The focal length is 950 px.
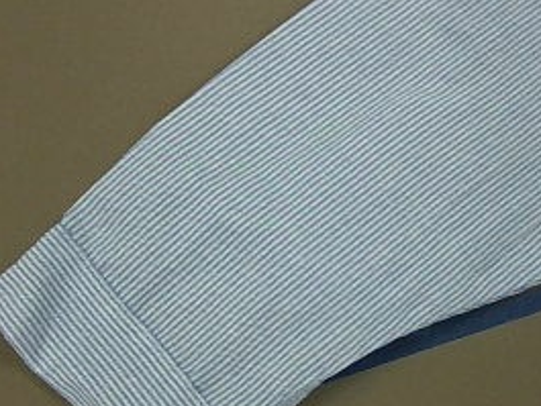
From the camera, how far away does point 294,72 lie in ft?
1.331

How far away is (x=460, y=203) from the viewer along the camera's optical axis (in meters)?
0.400

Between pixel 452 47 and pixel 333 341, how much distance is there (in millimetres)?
139

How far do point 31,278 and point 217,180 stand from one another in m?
0.083

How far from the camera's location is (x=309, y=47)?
0.408 m

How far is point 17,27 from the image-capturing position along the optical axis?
0.399m

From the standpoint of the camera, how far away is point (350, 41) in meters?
0.411

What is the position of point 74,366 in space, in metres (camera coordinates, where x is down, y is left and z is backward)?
(0.064, 0.076, -0.372)

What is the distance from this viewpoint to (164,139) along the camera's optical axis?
393 millimetres

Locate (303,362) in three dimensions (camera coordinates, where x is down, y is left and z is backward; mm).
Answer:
(64, -13, -376)

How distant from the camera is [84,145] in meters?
0.394

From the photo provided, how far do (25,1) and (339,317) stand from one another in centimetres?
18.2

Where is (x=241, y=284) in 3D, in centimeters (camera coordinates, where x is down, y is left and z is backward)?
(3.3, 1.1, -38.1)

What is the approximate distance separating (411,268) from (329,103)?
0.078m

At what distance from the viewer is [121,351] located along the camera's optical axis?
374 mm

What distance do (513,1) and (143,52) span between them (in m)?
0.163

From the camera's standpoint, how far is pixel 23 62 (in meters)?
0.396

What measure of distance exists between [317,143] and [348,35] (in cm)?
5.0

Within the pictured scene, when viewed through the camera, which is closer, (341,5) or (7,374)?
(7,374)
